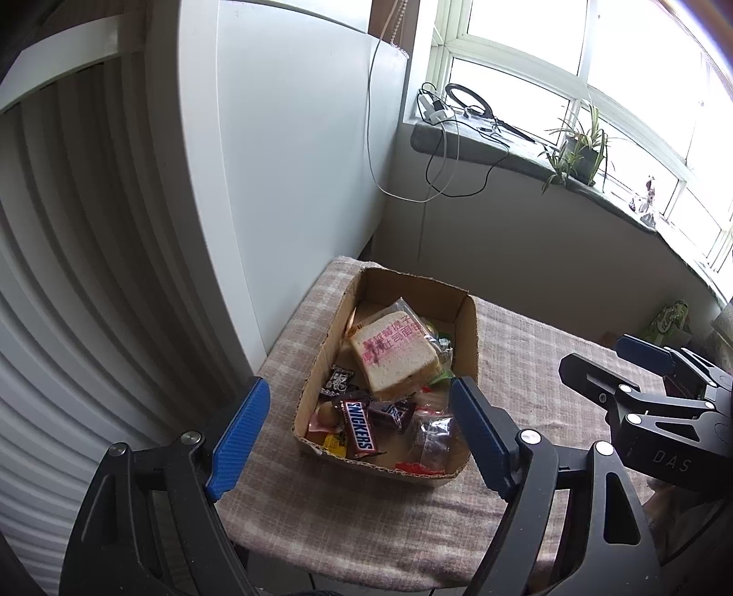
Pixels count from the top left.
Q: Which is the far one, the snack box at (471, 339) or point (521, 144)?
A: Point (521, 144).
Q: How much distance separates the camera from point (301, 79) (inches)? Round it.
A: 9 in.
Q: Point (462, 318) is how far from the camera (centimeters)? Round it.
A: 39 cm.
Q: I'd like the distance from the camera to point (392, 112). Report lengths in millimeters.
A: 582 mm.
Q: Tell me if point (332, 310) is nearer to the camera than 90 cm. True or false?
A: True.
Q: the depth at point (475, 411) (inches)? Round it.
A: 3 in.
